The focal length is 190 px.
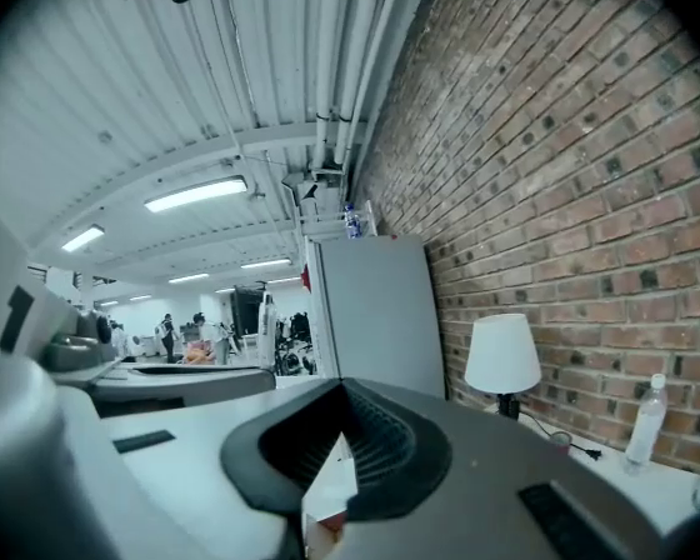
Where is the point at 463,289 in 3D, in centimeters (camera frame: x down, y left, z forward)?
(3.6, -47.1, 72.4)

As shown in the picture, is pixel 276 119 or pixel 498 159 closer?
pixel 498 159

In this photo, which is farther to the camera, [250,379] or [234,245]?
[234,245]

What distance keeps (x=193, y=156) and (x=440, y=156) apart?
197.0cm

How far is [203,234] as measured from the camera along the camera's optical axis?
294.9 cm

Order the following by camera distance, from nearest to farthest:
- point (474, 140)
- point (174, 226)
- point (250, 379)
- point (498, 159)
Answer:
point (250, 379), point (498, 159), point (474, 140), point (174, 226)

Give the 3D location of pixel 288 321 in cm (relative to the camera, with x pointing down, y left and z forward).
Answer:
(121.6, 180.2, 526.5)

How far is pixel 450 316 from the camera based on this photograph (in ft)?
2.70

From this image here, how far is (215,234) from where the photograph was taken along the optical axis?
3.00m

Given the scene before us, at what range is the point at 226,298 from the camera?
143.25 inches

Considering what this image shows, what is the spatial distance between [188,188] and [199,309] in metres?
3.13

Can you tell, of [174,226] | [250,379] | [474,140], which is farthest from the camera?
[174,226]

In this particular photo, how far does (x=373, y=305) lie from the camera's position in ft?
2.56

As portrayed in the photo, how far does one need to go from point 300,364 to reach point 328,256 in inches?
128.81

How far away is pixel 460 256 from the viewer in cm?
71.5

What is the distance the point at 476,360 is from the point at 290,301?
4.70 meters

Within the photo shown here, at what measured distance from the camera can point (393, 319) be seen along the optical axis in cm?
78.7

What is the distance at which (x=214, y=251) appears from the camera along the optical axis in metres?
3.31

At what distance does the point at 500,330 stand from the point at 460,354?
0.44 metres

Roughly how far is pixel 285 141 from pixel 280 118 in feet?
0.79

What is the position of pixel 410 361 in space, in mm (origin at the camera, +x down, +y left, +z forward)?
(359, -269, 772)

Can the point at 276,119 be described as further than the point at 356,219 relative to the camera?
Yes

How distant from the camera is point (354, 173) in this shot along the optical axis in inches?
79.37
